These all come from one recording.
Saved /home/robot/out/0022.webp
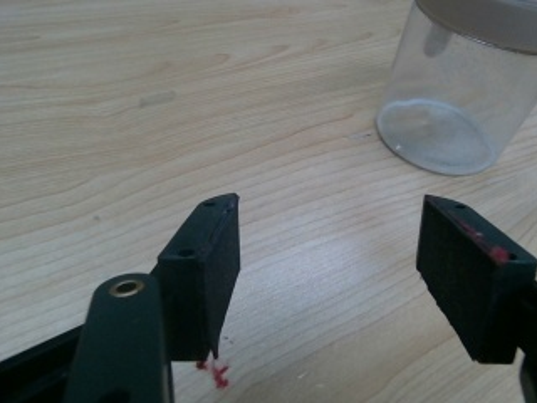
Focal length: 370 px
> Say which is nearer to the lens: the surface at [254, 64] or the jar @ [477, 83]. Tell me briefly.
The jar @ [477, 83], I think.
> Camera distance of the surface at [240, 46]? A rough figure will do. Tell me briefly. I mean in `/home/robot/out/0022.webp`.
Somewhere near 28 cm.
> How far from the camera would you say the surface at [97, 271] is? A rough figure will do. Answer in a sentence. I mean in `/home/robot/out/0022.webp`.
I'd estimate 15 cm.
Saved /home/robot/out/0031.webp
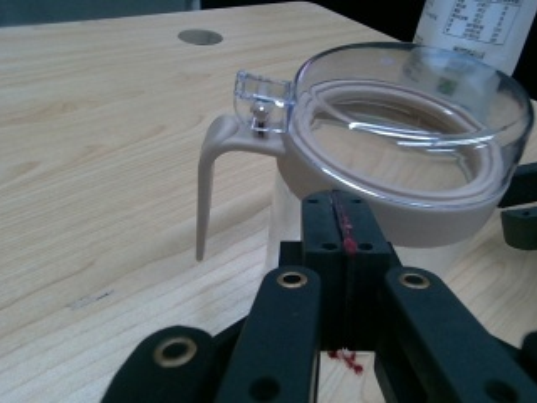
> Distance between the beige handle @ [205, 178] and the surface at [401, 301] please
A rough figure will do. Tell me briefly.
Somewhere around 9 cm.
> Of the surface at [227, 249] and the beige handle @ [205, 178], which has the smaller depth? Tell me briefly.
Closer: the beige handle @ [205, 178]
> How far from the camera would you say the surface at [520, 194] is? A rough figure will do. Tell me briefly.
Maybe 20 cm.
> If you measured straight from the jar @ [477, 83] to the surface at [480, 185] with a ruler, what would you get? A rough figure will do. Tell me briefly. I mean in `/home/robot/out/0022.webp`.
Around 6 cm.
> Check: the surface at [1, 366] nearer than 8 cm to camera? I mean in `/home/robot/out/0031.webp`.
No
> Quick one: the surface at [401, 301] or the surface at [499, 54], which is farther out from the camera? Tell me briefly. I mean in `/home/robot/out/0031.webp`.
Farther: the surface at [499, 54]
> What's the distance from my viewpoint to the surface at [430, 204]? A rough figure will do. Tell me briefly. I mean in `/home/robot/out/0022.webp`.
Around 9 cm.
